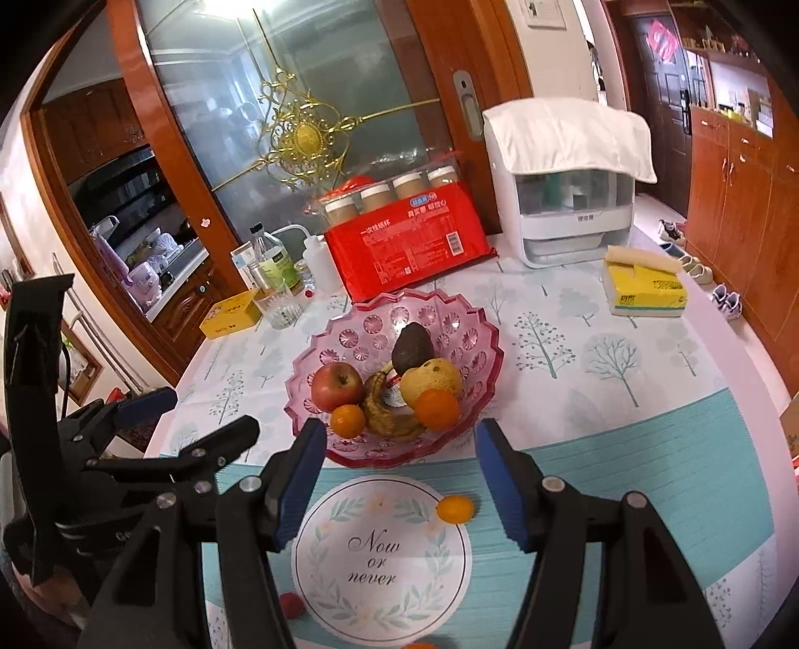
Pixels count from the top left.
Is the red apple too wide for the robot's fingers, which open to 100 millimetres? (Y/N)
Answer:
N
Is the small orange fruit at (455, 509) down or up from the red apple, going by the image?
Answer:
down
